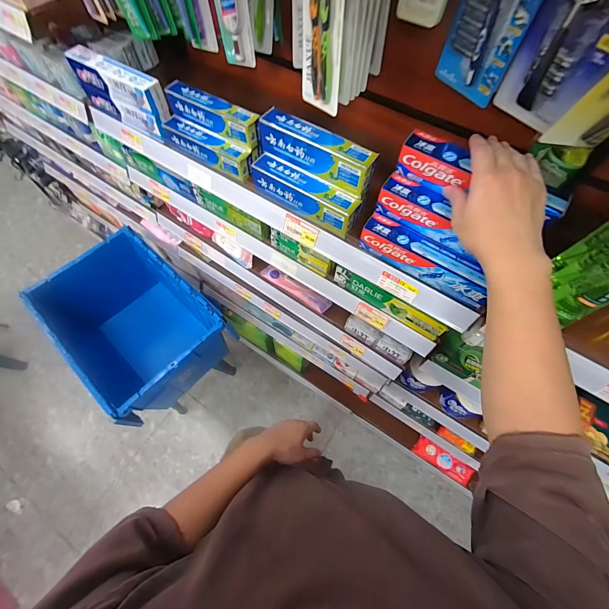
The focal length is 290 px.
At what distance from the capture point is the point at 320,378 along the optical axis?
4.970ft

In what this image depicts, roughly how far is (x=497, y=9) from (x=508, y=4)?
2.1 cm

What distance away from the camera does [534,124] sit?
1.237 feet

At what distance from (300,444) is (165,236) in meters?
0.963

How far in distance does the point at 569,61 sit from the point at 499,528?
495 mm

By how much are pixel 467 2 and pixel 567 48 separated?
0.133 metres

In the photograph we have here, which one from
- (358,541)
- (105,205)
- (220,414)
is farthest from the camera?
(220,414)

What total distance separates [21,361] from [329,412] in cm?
188.2

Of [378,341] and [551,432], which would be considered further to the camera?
[378,341]

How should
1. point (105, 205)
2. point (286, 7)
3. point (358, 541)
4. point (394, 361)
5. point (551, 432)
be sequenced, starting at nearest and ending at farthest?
point (551, 432) → point (358, 541) → point (286, 7) → point (394, 361) → point (105, 205)

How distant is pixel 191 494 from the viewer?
0.457m

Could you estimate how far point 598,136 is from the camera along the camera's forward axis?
328 mm

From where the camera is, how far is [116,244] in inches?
46.57

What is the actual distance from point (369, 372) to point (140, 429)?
1383 millimetres

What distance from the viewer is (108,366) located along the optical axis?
4.505 ft

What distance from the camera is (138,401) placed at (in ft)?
2.891

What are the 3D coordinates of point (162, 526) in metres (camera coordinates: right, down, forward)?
(-0.197, 0.310, 0.398)

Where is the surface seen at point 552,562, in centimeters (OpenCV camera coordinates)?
(21.7, 22.6, 25.0)

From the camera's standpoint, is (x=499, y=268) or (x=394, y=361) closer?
(x=499, y=268)

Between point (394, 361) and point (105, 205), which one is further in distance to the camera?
point (105, 205)

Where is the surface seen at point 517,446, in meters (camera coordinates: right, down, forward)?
(0.218, 0.145, 0.293)

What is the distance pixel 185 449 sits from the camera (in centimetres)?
159.1

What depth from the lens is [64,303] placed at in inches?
45.56
